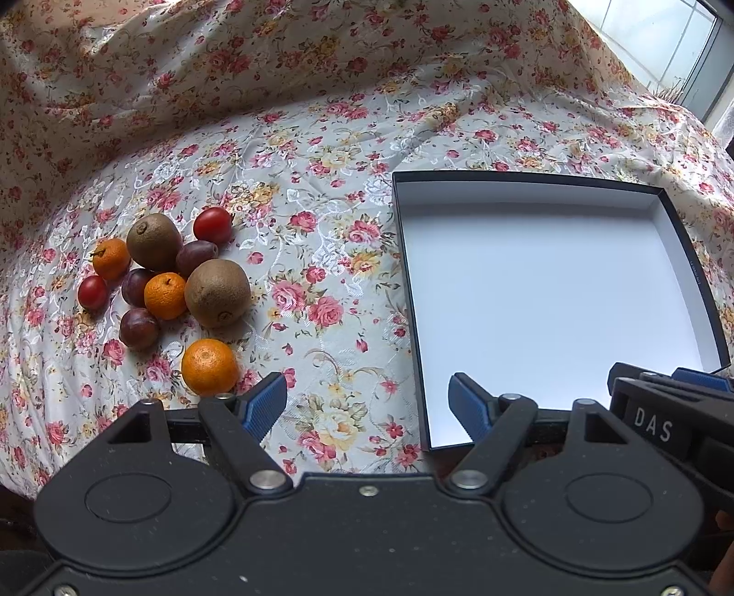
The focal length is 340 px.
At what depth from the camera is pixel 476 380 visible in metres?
0.24

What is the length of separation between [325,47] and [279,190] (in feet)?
0.69

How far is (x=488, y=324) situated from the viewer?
0.26 meters

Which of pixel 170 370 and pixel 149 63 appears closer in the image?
pixel 170 370

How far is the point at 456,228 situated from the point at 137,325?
28.9cm

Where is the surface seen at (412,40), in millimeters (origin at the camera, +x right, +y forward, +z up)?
(54, 348, 334)

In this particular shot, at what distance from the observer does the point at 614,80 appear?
0.41 meters

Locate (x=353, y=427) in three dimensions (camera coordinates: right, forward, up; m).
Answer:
(-0.012, 0.229, -0.091)

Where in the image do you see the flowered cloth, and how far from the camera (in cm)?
(321,138), 35.7 cm

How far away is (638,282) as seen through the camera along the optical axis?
10.63 inches

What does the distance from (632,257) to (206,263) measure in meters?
0.41

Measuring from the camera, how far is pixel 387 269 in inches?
11.09

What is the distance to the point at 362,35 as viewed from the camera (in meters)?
0.33

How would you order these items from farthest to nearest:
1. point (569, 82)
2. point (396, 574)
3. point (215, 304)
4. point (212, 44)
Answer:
point (569, 82) → point (212, 44) → point (215, 304) → point (396, 574)

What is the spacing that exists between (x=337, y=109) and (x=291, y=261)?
0.23m

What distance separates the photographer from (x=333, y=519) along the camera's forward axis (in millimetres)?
50

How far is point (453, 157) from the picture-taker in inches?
13.36

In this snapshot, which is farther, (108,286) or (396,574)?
(108,286)
